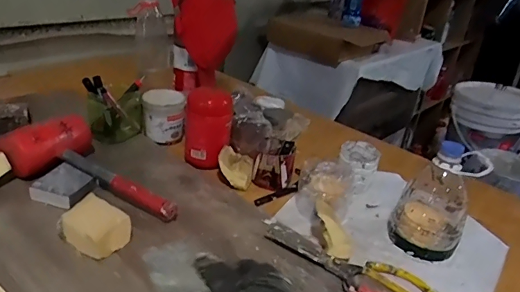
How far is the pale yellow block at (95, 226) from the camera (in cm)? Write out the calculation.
Edges: (71, 208), (122, 247)
Physical span ≈ 8.5 cm
Span in the image = sqrt((122 - 71)^2 + (247 - 208)^2) = 64 px
Focal length ≈ 430 px
Distance = focal length * physical span / span in the image = 430 * 8.5 / 64 = 57.1 cm
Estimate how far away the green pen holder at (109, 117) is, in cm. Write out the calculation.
Edges: (87, 115), (142, 115)
Physical span ≈ 10.5 cm
Span in the image = 142 - 87 = 55 px
Distance = focal length * physical span / span in the image = 430 * 10.5 / 55 = 82.1 cm
